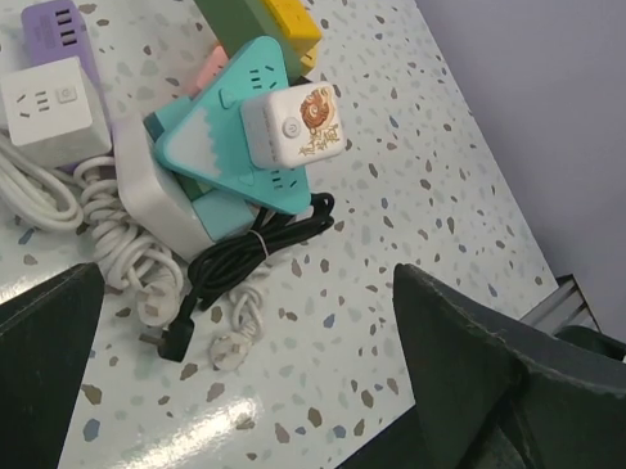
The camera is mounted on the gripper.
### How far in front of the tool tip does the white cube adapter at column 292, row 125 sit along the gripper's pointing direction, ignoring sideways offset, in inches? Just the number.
7.4

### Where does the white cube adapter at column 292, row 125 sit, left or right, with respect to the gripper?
right

